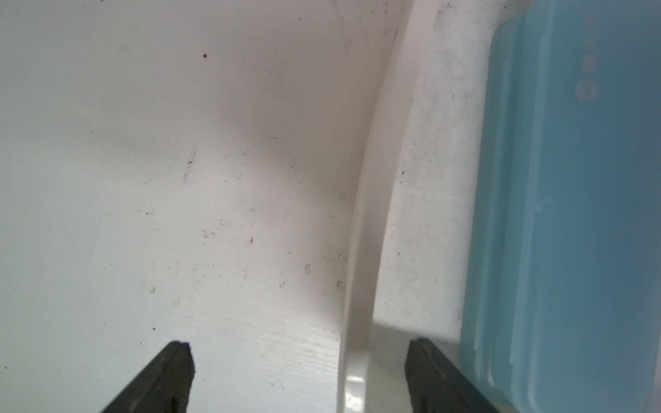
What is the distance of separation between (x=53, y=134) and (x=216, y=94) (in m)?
0.09

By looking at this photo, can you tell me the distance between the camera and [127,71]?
5.69 inches

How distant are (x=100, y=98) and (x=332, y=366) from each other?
0.20 m

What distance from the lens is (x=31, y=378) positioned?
15.8cm

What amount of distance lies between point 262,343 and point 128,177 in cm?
11.7

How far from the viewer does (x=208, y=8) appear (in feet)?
0.48

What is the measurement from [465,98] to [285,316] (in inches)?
6.29

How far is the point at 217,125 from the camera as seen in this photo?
15.7 cm

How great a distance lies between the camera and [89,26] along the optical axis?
0.453 feet

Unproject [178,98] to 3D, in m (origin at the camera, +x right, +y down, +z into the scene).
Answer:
(-0.082, -0.054, 0.151)

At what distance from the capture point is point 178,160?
156 millimetres

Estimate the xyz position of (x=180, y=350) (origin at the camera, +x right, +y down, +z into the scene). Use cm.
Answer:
(-4.4, 3.9, 8.7)

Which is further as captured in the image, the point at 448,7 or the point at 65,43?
the point at 448,7

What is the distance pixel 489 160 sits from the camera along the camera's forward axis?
0.591ft

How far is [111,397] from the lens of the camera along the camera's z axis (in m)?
0.17

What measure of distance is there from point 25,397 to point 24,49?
6.96 inches

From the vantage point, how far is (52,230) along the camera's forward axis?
0.488 ft

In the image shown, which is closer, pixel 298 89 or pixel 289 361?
pixel 298 89

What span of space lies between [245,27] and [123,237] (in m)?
0.13

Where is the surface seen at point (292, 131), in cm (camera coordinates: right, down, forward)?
(-2.2, -4.0, 16.5)
